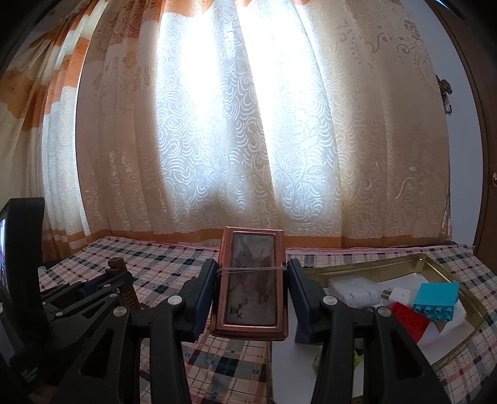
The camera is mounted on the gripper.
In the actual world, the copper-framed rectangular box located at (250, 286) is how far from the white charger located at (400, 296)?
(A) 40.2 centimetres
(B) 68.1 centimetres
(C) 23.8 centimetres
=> C
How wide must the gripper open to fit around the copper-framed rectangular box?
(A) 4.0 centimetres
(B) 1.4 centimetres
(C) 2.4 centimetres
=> A
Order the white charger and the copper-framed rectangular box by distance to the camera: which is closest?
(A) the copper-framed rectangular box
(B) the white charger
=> A
